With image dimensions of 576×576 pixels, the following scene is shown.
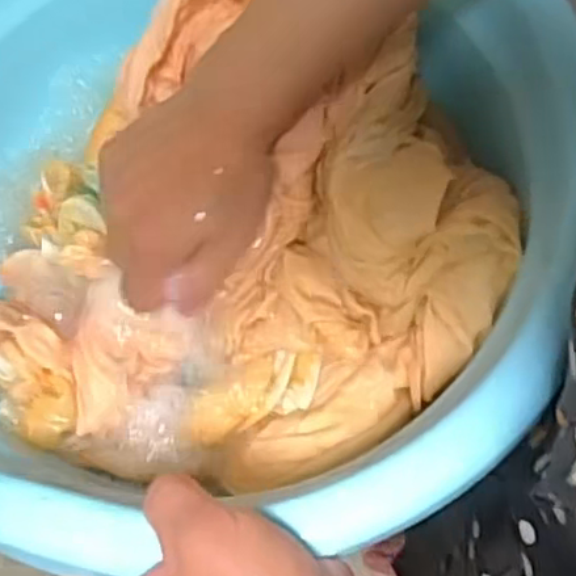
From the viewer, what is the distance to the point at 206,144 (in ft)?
1.27

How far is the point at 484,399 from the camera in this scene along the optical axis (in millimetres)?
335

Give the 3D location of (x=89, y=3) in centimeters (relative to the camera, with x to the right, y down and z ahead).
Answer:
(-13.2, -18.9, 51.4)

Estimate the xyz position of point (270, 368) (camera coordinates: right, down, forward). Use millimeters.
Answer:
(-10, 42, 434)

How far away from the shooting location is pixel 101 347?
425 millimetres

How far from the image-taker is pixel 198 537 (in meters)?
0.29

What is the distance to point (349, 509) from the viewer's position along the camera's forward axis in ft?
1.06

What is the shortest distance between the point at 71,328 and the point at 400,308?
0.582 feet

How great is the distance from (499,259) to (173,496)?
18.9cm

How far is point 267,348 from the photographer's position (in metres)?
0.43

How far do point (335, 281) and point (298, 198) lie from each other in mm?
47

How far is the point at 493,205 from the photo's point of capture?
397mm

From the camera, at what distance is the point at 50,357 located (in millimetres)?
423

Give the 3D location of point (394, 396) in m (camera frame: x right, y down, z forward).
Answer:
(0.051, 0.053, 0.413)

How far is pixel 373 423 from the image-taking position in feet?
1.34

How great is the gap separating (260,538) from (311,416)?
127 millimetres

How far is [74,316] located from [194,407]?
0.09 m

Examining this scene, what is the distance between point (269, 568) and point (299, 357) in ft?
0.50
